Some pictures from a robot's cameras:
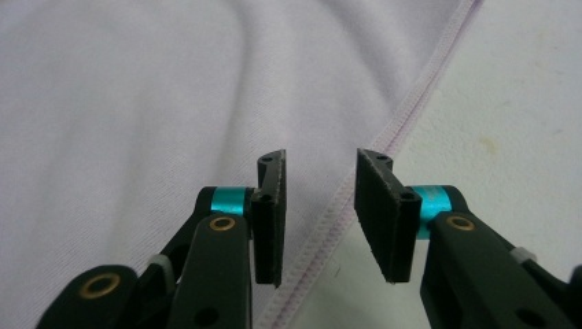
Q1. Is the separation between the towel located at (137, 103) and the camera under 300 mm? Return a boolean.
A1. true

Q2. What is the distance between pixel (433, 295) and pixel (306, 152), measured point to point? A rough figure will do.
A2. 92 mm

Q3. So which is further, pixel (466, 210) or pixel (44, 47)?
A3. pixel (44, 47)

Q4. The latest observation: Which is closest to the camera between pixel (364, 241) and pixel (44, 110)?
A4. pixel (364, 241)

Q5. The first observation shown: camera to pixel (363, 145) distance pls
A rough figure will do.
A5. 150 mm

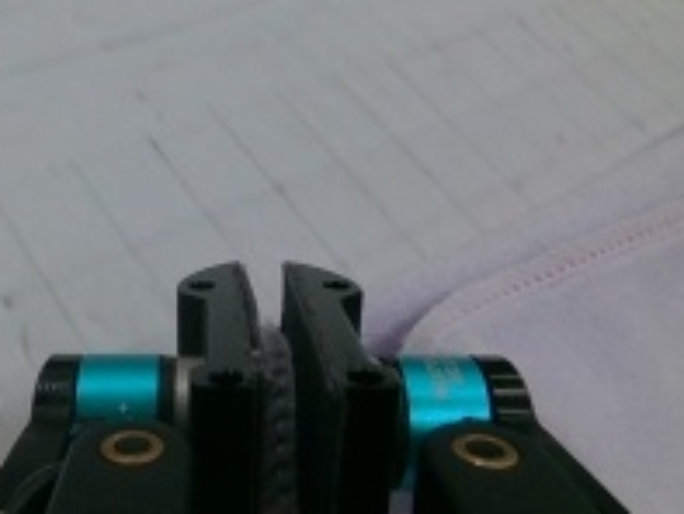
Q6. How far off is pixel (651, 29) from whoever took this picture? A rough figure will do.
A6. 281 mm

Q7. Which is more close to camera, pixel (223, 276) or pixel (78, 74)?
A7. pixel (223, 276)

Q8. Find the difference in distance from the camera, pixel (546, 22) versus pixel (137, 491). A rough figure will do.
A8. 199 mm

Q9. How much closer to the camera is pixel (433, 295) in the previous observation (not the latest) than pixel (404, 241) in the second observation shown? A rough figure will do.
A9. 111 mm

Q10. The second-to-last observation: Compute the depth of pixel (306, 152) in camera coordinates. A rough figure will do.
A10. 150 mm

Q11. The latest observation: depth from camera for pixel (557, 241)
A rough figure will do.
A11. 196 mm

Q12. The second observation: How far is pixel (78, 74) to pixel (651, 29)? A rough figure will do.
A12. 198 mm

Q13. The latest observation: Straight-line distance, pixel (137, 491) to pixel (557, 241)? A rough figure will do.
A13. 153 mm

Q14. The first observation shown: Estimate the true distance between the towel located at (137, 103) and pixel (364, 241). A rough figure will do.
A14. 149 mm

